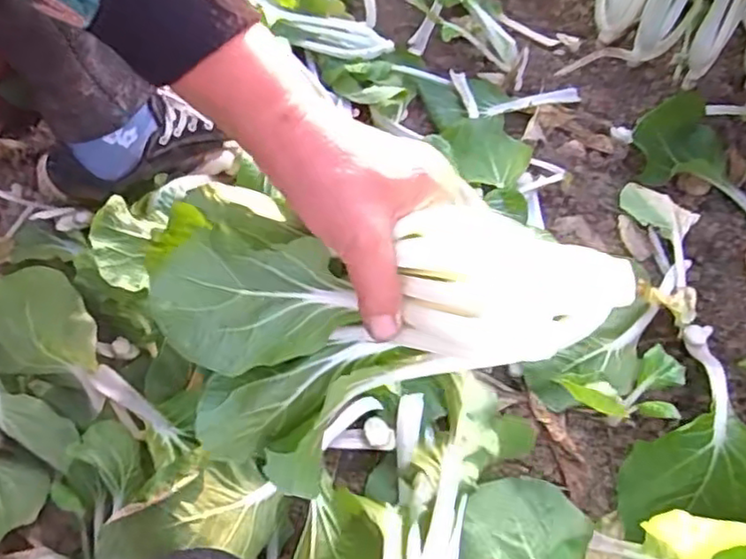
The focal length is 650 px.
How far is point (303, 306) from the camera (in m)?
0.278
